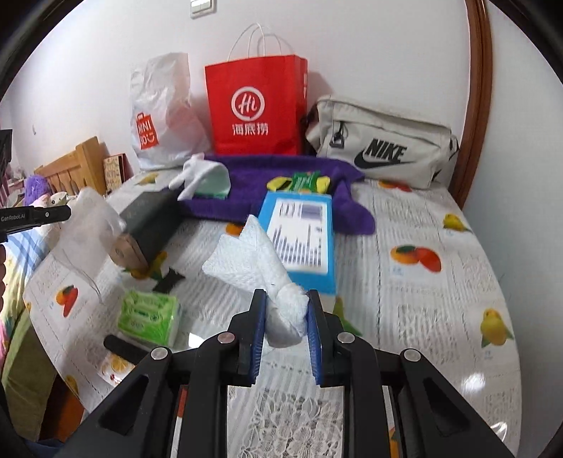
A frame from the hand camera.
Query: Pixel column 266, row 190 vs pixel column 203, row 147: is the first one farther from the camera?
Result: no
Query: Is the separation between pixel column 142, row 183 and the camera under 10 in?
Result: no
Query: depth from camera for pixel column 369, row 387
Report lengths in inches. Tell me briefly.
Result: I'd estimate 1.8 in.
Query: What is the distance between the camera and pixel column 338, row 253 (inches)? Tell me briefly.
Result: 11.3 in.
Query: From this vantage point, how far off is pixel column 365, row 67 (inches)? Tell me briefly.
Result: 17.1 in.
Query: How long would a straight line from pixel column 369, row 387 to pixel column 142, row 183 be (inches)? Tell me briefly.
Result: Looks like 25.1 in.
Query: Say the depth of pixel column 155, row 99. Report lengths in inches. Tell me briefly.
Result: Somewhere near 16.2 in.
